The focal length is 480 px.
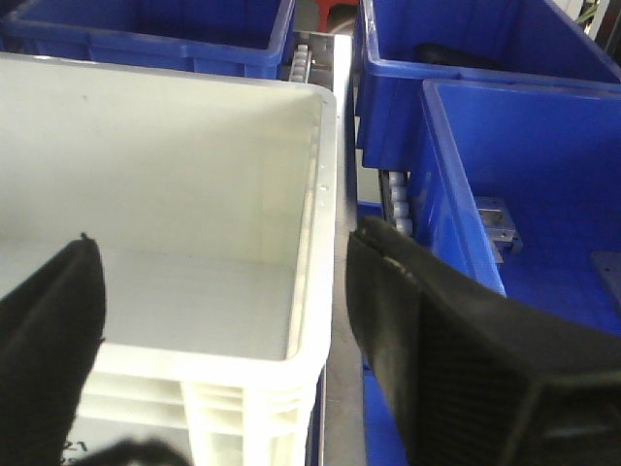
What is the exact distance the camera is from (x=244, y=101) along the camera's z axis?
407mm

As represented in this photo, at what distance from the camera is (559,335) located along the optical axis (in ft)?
0.221

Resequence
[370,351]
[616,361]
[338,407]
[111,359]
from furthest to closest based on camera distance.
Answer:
[338,407], [111,359], [370,351], [616,361]

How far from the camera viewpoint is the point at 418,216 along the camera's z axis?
56.5cm

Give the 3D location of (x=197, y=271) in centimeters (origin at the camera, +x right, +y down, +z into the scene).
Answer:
(-11.2, 5.7, 48.1)

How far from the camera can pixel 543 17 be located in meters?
0.806

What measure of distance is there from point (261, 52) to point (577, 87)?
36.8 cm

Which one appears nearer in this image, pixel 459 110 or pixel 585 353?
pixel 585 353

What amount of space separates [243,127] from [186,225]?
12.8 centimetres

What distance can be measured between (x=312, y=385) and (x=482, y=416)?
0.159 m

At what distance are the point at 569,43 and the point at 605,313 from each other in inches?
16.22

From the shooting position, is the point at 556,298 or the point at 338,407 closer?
the point at 338,407

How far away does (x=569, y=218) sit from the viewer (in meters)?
0.625

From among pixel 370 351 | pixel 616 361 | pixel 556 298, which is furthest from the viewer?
pixel 556 298

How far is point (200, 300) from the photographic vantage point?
0.458m

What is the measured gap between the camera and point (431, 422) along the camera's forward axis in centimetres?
8.4

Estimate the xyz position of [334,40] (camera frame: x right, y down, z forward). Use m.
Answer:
(0.051, -0.361, 1.001)

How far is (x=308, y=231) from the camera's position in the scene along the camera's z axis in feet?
0.937

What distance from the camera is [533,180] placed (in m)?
0.621

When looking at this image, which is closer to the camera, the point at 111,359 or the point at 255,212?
the point at 111,359

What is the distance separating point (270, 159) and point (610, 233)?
1.471ft

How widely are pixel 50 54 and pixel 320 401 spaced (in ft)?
1.673

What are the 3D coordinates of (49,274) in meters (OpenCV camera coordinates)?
(-0.053, 0.012, 0.098)
